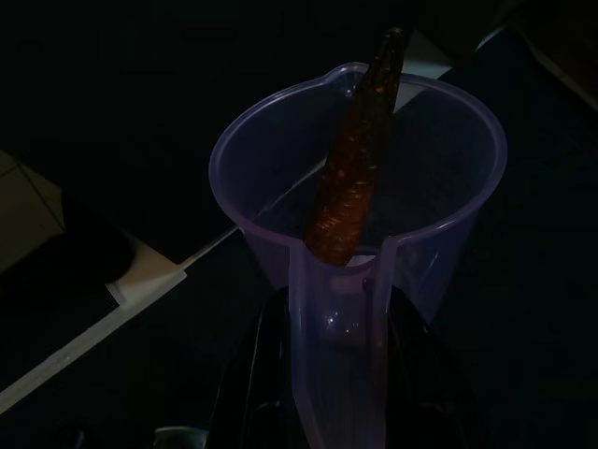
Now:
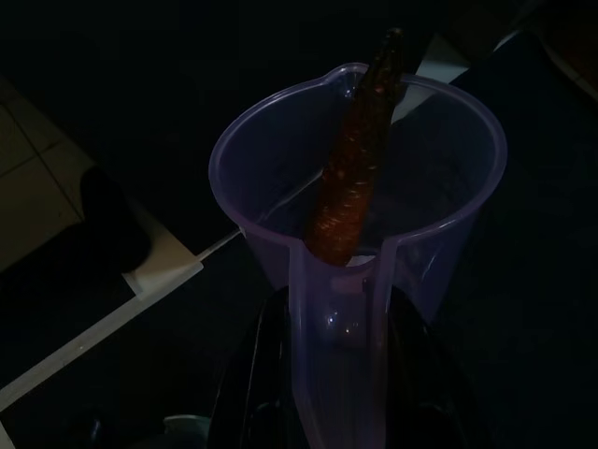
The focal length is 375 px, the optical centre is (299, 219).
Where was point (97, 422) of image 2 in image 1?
[81, 433]
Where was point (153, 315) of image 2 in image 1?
[137, 325]
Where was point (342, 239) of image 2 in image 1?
moved
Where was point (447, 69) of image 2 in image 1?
[430, 68]
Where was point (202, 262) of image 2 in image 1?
[185, 270]
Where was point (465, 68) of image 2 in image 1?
[449, 67]
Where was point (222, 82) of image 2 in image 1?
[182, 100]
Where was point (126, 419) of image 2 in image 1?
[111, 430]
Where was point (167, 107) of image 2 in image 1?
[125, 127]
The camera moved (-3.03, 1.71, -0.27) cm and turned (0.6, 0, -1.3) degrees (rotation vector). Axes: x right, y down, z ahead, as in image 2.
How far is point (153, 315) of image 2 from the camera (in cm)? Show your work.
Match in image 1: (137, 325)
Lens distortion: small
With the camera's turn undone = (137, 325) rotated by (-0.6, 0, 1.3) degrees = (134, 326)
Shift in x = 134 − 153 = -19 px
Pixels from centre = 134 − 299 = -165 px
Depth = (focal length × move right − pixels from centre × move ahead) ÷ shift = (375 × (-3.03) − (-165) × (-0.27)) ÷ (-19) = (-1136.25 − 44.55) ÷ (-19) = -1180.8 ÷ (-19) = 62.1 cm
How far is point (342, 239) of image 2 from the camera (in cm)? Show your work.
Match in image 1: it moved, so can't triangulate
Depth ≈ 15.2 cm
